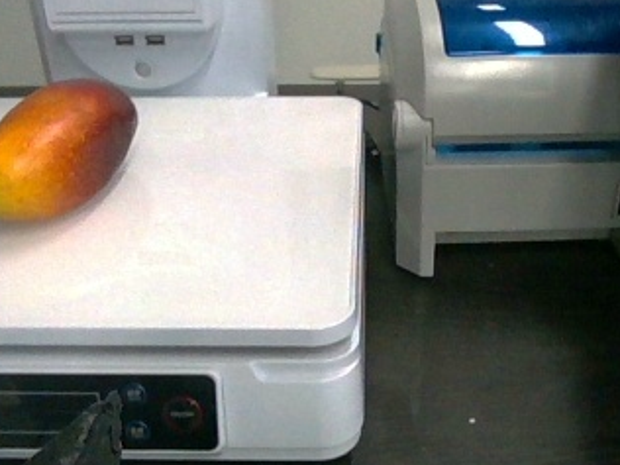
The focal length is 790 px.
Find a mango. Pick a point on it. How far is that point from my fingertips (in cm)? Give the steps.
Where the fingertips would meet: pixel (431, 423), depth ≈ 10.1 cm
Mango: pixel (48, 157), depth ≈ 38.6 cm
Ahead = object depth - fingertip depth = 38.6 - 10.1 = 28.5 cm
Right of the fingertips ≈ -16.2 cm
Down from the fingertips ≈ -6.5 cm
Straight-line distance = √(ahead² + right² + down²) = √(28.5² + (-16.2)² + (-6.5)²) = 33.4 cm
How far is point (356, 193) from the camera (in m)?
0.446
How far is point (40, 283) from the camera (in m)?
0.361
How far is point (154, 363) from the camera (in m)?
0.337
